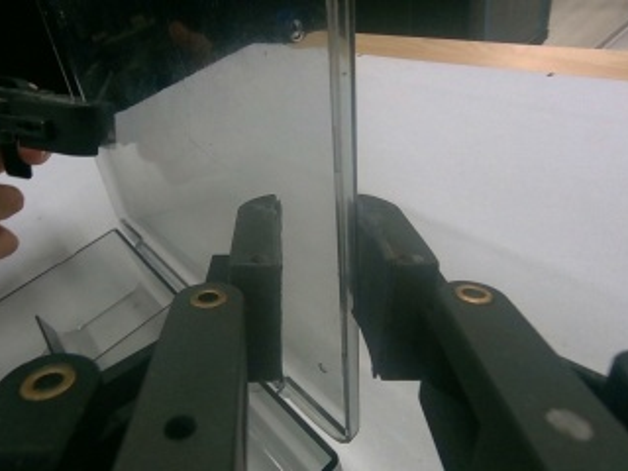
Query: Out of the surface at [513, 181] and the surface at [540, 103], which is closer in?
A) the surface at [540, 103] B) the surface at [513, 181]
Result: B)
Query: How far does the surface at [627, 95] lie from the point of view of this shot?
A) 0.146m B) 0.666m C) 0.312m D) 0.068m
Result: C)
Query: What's the camera depth reading for the surface at [454, 24]?
A) 0.535m B) 0.864m C) 1.396m
Result: C)
Query: Give an estimate of the distance between the surface at [454, 24] and the surface at [627, 95].
A) 12.407m B) 1.251m C) 5.774m D) 2.687m
Result: B)
Query: Who is nearer to the camera, the surface at [12, 297] or the surface at [627, 132]?
A) the surface at [627, 132] B) the surface at [12, 297]
Result: B)
